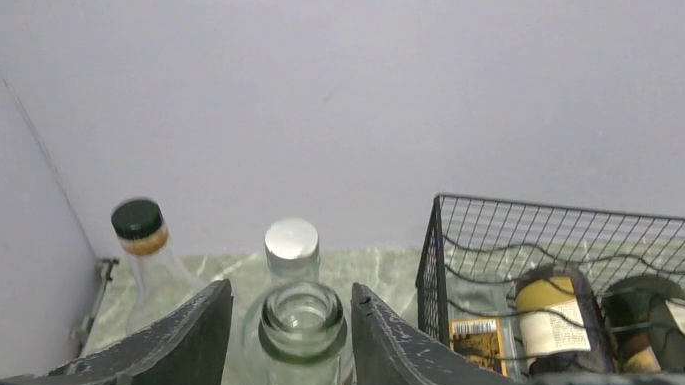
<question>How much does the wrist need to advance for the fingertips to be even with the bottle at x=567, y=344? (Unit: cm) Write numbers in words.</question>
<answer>nine centimetres</answer>
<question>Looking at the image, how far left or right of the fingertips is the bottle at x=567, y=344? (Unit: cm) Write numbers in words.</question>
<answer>right by twenty-four centimetres</answer>
